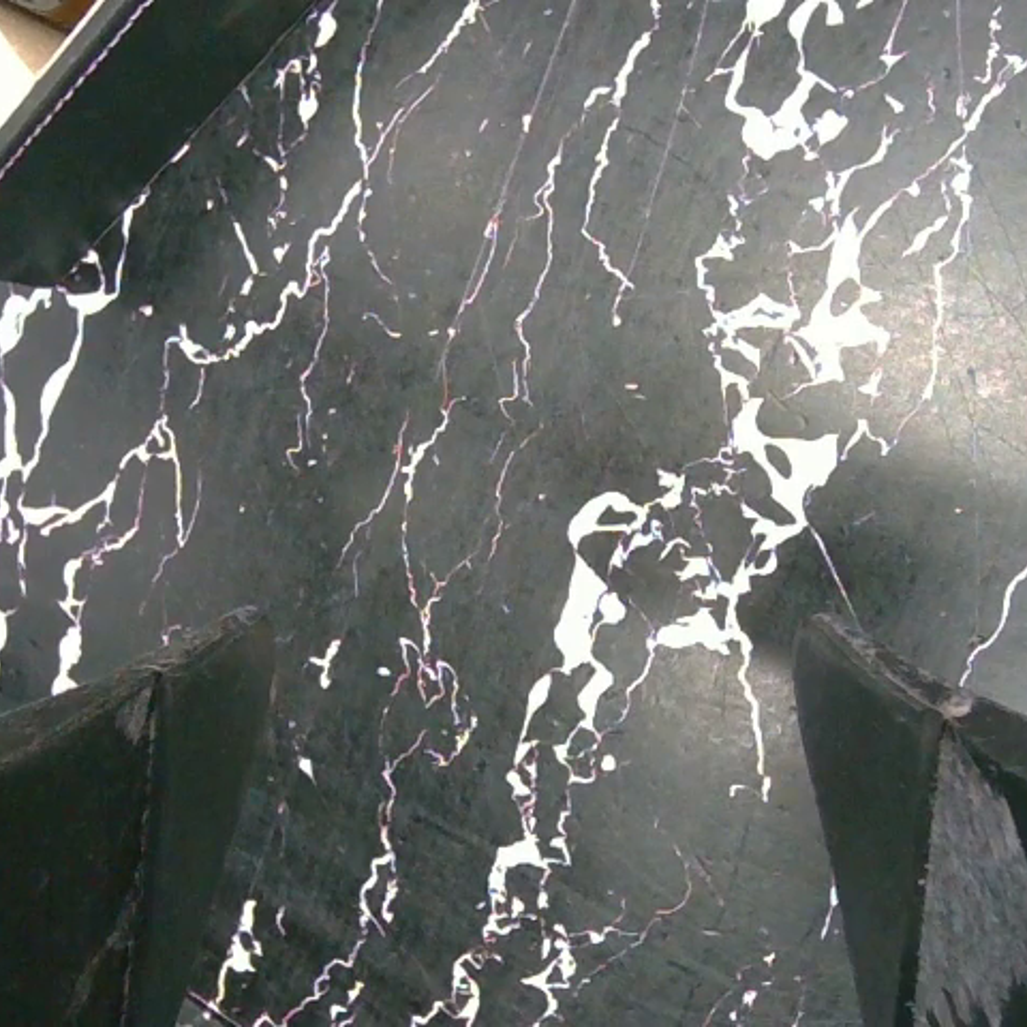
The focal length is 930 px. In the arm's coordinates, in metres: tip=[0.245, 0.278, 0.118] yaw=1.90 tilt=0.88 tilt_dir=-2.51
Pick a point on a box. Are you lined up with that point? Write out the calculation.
Box: at (11, 118)
Spot straight below the gripper: (675, 570)
Gap right in the image ≈ -0.167 m
Gap up in the image ≈ 0.121 m
Image right, in the arm's axes = (cos(yaw), sin(yaw)) = (cos(1.90), sin(1.90)) = (-0.323, 0.946)
Image up, in the arm's axes = (-sin(yaw), cos(yaw)) = (-0.946, -0.323)
Move = gap right · image right + gap up · image up = -0.167 · (-0.323, 0.946) + 0.121 · (-0.946, -0.323) = (-0.061, -0.197) m
New position = tip + move = (0.245, 0.278) + (-0.061, -0.197) = (0.184, 0.081) m
Length of the move = √((-0.061)² + (-0.197)²) = 0.206 m
Lined up (within 0.02 m)? 0.206 ≥ 0.02, so no
